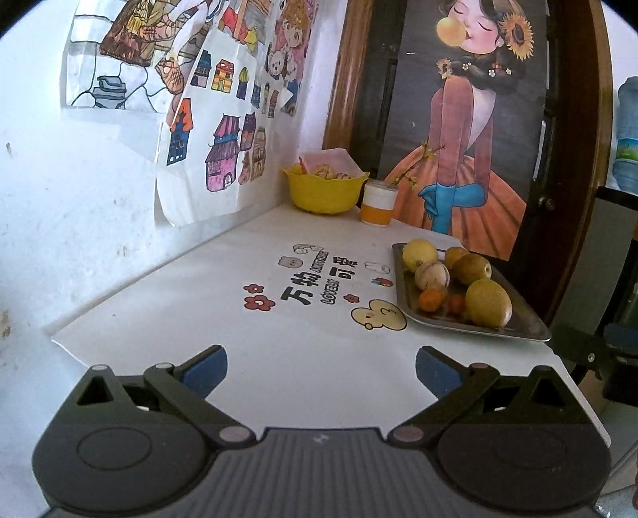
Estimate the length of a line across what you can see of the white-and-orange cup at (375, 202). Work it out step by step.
Real size ~ 7.4 cm
Edges: (362, 199), (393, 206)
Apparent size = sqrt((393 - 362)**2 + (206 - 199)**2) = 32 px
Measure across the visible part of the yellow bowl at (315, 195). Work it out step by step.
Real size ~ 16.5 cm
Edges: (289, 186), (359, 195)
Apparent size = sqrt((359 - 289)**2 + (195 - 186)**2) = 71 px
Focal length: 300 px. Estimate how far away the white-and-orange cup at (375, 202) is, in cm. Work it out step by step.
Depth = focal length * real size / apparent size = 300 * 7.4 / 32 = 69.4 cm
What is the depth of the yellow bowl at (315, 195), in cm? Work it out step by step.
Depth = focal length * real size / apparent size = 300 * 16.5 / 71 = 69.7 cm
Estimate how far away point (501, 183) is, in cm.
89.7
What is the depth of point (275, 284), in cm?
32.9
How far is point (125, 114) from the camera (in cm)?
19.2
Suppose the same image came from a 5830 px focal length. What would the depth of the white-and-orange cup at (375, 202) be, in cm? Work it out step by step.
Depth = focal length * real size / apparent size = 5830 * 7.4 / 32 = 1348.2 cm
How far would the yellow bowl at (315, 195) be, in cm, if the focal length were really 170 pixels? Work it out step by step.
Depth = focal length * real size / apparent size = 170 * 16.5 / 71 = 39.5 cm
